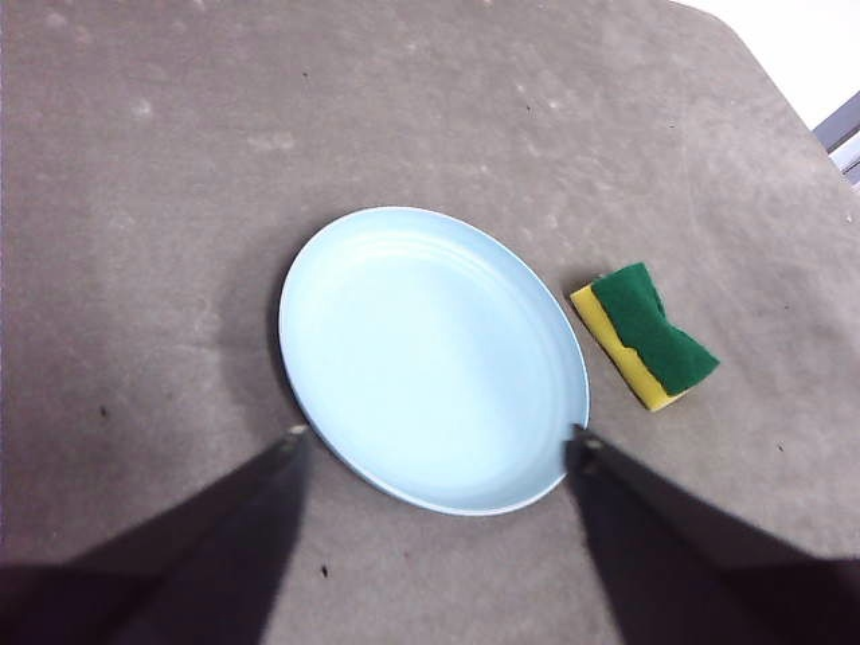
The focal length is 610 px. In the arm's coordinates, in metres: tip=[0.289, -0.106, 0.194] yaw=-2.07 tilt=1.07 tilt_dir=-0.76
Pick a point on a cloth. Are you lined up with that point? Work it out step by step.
Cloth: at (647, 335)
Going straight down, the gripper lands at: (259, 621)
Gap right in the picture ≈ 0.237 m
Gap up in the picture ≈ 0.203 m
Picture right, in the arm's axes = (cos(yaw), sin(yaw)) = (cos(-2.07), sin(-2.07)) = (-0.479, -0.878)
Picture up, in the arm's axes = (-sin(yaw), cos(yaw)) = (0.878, -0.479)
Move = gap right * picture right + gap up * picture up = 0.237 * (-0.479, -0.878) + 0.203 * (0.878, -0.479) = (0.065, -0.305) m
New position = tip + move = (0.289, -0.106) + (0.065, -0.305) = (0.354, -0.411) m
Distance to move = sqrt(0.065^2 + (-0.305)^2) = 0.312 m
Lined up (within 0.02 m)? 0.312 >= 0.02, so no
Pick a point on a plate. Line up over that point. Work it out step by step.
Plate: at (432, 358)
Going straight down, the gripper lands at: (259, 621)
Gap right in the picture ≈ 0.076 m
Gap up in the picture ≈ 0.153 m
Picture right, in the arm's axes = (cos(yaw), sin(yaw)) = (cos(-2.07), sin(-2.07)) = (-0.479, -0.878)
Picture up, in the arm's axes = (-sin(yaw), cos(yaw)) = (0.878, -0.479)
Move = gap right * picture right + gap up * picture up = 0.076 * (-0.479, -0.878) + 0.153 * (0.878, -0.479) = (0.098, -0.140) m
New position = tip + move = (0.289, -0.106) + (0.098, -0.140) = (0.387, -0.246) m
Distance to move = sqrt(0.098^2 + (-0.140)^2) = 0.171 m
Lined up before moving (within 0.02 m)? 0.171 >= 0.02, so no
